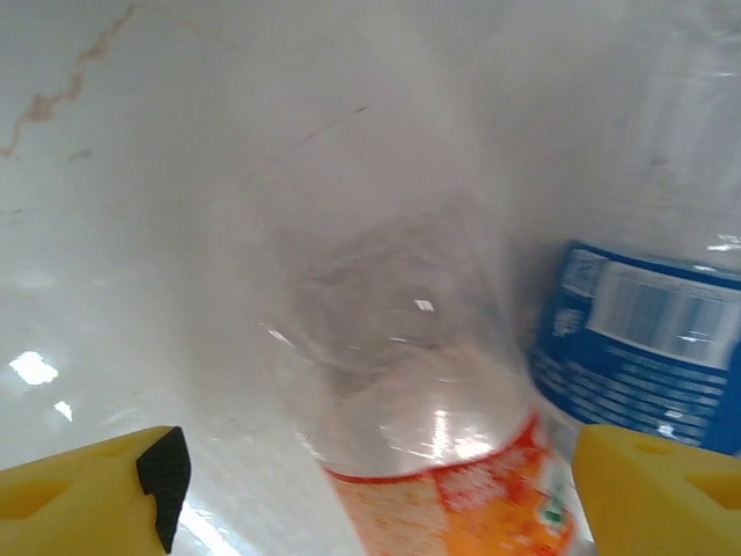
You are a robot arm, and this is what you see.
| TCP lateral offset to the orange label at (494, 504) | right by 25 millimeters |
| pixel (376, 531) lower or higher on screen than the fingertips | lower |
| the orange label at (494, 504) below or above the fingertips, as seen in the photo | below |
